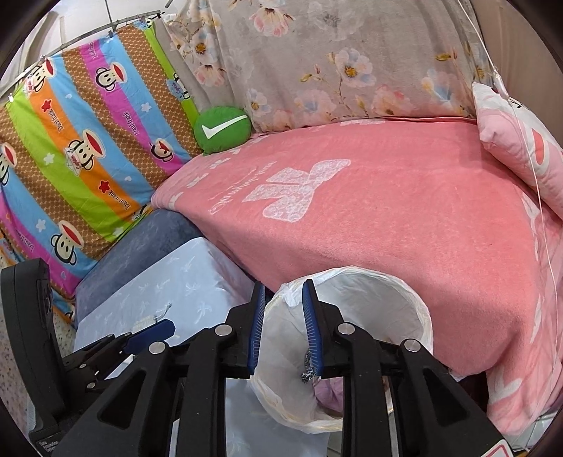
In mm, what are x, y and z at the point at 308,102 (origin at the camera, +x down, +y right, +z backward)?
(-613, 116, -861)

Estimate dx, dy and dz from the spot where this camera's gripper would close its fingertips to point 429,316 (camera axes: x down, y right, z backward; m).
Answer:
(0.066, 0.185, -0.089)

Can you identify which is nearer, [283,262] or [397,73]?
[283,262]

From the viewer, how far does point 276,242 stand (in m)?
0.44

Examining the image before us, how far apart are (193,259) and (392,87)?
34.60 inches

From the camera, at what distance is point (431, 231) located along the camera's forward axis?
0.948 feet

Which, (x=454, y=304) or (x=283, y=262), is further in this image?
(x=283, y=262)

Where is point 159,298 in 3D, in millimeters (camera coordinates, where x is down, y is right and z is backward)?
(155, -306, -461)

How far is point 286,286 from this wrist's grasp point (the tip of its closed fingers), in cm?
22.0

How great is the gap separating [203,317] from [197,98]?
1291mm

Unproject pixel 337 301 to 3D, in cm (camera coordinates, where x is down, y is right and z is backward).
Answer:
(11.6, 9.8, -37.0)

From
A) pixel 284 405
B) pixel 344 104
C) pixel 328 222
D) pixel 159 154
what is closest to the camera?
pixel 284 405

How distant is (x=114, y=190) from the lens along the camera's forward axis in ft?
2.80

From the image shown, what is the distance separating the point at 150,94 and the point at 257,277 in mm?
1145

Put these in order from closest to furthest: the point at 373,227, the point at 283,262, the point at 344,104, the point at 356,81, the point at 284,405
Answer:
the point at 284,405, the point at 373,227, the point at 283,262, the point at 356,81, the point at 344,104

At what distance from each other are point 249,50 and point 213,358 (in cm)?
115.5

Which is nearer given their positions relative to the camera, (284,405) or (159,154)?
(284,405)

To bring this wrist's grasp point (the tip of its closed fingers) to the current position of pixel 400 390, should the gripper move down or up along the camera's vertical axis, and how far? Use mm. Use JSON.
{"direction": "down", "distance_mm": 20}

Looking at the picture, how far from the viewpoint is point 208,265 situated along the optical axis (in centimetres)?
49.7

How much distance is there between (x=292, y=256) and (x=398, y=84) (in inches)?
28.33

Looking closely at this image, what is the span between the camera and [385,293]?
12.06 inches

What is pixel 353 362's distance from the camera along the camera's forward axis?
0.06 metres

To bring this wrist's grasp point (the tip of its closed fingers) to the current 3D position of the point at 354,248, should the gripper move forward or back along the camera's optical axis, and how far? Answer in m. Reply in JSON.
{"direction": "forward", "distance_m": 0.201}

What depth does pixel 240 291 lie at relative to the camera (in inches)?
20.60

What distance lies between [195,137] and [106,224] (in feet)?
2.42

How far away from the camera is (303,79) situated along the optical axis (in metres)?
0.77

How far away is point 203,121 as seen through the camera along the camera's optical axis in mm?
1125
